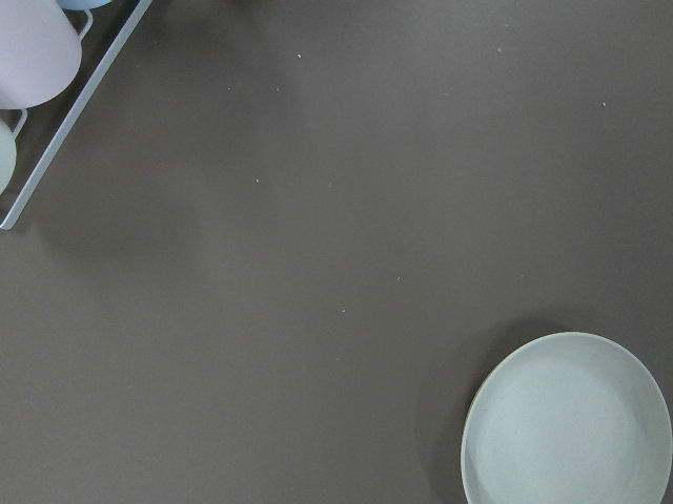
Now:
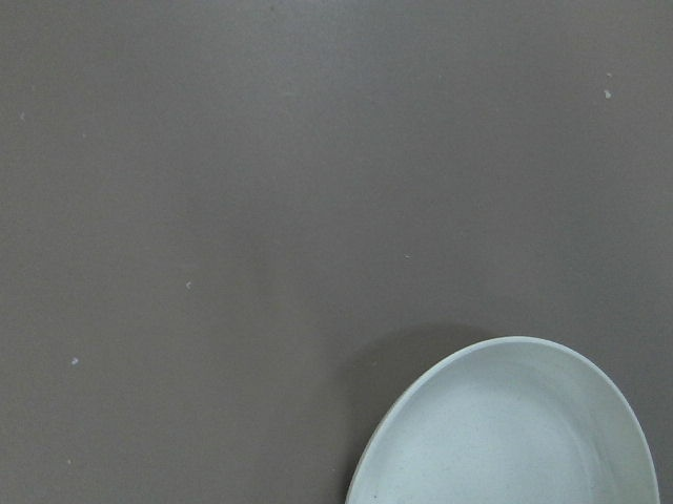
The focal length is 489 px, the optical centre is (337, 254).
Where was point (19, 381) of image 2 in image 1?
[318, 317]
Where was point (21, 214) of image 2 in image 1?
[324, 236]
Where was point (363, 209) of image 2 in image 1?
[497, 244]
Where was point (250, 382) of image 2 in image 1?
[423, 335]
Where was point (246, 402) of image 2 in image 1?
[420, 345]
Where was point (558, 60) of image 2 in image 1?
[647, 149]
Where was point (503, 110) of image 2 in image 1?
[598, 185]
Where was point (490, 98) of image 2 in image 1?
[590, 176]
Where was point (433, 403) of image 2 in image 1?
[526, 364]
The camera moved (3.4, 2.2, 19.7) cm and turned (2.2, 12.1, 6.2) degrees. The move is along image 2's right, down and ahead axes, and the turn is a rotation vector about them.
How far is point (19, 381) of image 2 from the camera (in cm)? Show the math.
Match in image 1: (318, 317)
Lens distortion: small
With the camera's turn undone = (318, 317) rotated by (-2.2, -12.1, -6.2) degrees = (220, 346)
Parallax in x = 220 - 19 = 201 px
Pixels from centre = 220 - 337 = -117 px
Depth = (focal length · move right - pixels from centre · move ahead) / parallax = (489 · 3.4 - (-117) · 19.7) / 201 = (1662.6 - (-2304.9)) / 201 = 3967.5 / 201 = 19.7 cm
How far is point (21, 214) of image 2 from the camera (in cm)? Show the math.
Match in image 1: (324, 236)
Lens distortion: small
With the camera's turn undone = (324, 236) rotated by (-2.2, -12.1, -6.2) degrees = (218, 262)
Parallax in x = 218 - 21 = 197 px
Pixels from centre = 218 - 337 = -119 px
Depth = (focal length · move right - pixels from centre · move ahead) / parallax = (489 · 3.4 - (-119) · 19.7) / 197 = (1662.6 - (-2344.3)) / 197 = 4006.9 / 197 = 20.3 cm
